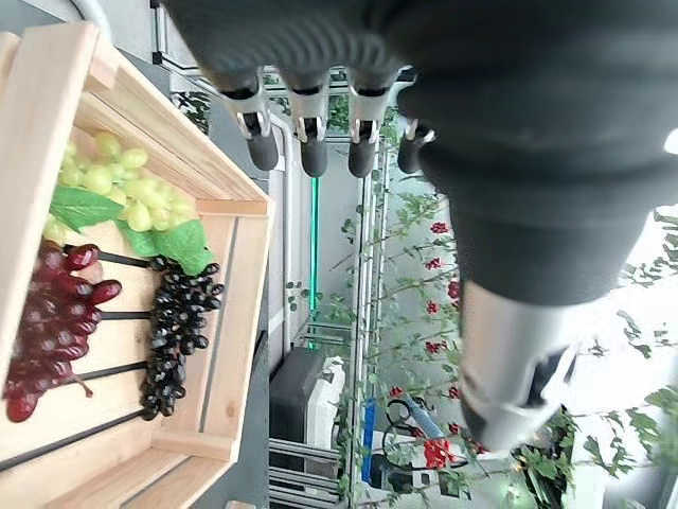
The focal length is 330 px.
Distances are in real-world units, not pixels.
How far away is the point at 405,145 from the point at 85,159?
0.986 ft

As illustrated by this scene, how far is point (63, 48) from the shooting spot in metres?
0.207

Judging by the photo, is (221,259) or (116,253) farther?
(221,259)

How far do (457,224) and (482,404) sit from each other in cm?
4.6

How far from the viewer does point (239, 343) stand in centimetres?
49.4

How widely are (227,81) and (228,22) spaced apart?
0.115 ft

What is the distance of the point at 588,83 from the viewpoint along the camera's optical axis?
0.046m

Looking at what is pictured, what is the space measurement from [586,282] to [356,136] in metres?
0.126

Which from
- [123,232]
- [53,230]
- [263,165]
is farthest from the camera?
[123,232]

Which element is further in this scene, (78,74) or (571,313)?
(78,74)

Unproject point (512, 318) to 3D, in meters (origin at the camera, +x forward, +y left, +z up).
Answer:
(0.068, -0.034, -0.009)

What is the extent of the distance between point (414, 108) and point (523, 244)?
1.30 inches

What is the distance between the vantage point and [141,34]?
1006 mm

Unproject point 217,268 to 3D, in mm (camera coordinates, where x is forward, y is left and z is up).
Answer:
(473, 184, 6)

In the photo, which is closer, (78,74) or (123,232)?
(78,74)

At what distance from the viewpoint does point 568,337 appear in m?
0.067

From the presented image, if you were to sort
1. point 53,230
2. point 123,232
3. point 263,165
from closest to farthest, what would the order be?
1. point 263,165
2. point 53,230
3. point 123,232

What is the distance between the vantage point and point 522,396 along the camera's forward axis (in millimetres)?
76

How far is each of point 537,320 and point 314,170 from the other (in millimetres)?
146

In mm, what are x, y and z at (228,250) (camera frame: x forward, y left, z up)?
(525, 187, 35)

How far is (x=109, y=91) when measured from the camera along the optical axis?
0.854ft

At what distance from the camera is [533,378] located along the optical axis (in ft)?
0.240

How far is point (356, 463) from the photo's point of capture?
3.781 feet
